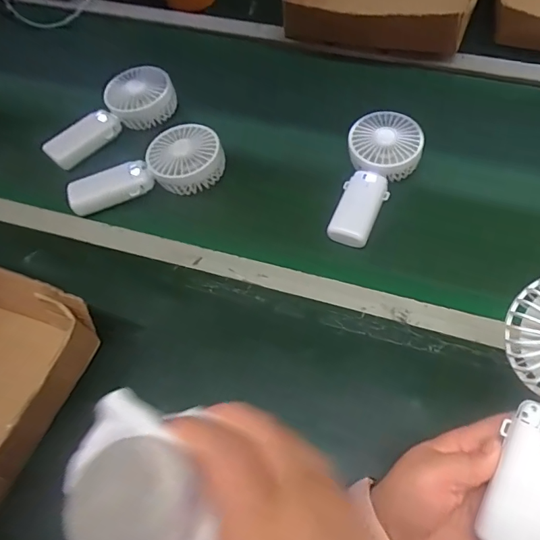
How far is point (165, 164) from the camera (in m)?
0.536
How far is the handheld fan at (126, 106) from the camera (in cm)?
61.7
